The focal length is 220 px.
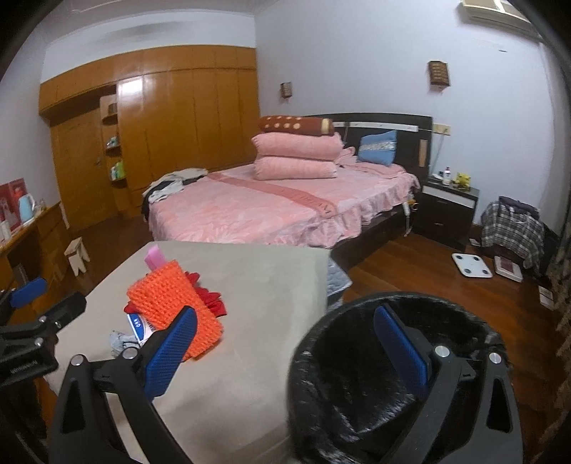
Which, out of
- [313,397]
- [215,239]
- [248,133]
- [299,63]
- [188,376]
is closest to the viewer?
[313,397]

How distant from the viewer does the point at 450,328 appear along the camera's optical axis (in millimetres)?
292

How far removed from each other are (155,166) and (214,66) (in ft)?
5.990

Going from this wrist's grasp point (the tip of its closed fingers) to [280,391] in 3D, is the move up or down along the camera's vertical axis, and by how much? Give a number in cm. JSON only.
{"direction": "down", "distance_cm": 15.2}

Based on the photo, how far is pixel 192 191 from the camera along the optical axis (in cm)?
144.2

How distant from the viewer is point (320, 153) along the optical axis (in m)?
1.378

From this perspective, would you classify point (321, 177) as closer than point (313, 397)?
No

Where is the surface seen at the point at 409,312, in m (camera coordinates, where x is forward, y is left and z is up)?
(0.343, -0.227, -0.126)

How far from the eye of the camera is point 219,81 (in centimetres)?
263.2

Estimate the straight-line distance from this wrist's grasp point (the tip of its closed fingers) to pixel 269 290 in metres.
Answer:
0.302

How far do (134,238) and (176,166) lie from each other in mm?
1319

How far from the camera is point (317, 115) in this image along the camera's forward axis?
2443 mm

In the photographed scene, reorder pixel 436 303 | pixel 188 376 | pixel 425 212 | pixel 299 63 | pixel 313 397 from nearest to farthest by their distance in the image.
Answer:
pixel 313 397, pixel 188 376, pixel 436 303, pixel 425 212, pixel 299 63

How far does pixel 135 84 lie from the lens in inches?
73.23

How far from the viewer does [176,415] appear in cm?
19.3

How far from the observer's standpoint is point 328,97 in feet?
7.245

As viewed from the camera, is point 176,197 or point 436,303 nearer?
point 436,303

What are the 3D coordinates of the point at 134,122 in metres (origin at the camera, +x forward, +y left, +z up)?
(2.121, 2.056, 1.660)

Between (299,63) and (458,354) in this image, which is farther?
(299,63)

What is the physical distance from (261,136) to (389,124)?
130.6cm

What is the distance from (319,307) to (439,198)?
5.120 feet

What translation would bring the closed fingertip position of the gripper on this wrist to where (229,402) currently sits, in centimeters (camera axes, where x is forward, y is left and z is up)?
(9.1, 7.2, -16.6)

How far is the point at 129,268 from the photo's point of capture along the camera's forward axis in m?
0.513

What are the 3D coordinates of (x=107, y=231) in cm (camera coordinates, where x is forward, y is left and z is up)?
(229.4, 244.7, 17.2)

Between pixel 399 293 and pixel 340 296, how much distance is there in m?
0.309

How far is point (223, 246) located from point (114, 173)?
2.994 m

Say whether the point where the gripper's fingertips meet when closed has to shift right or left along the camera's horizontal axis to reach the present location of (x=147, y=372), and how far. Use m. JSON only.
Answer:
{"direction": "left", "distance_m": 0.055}
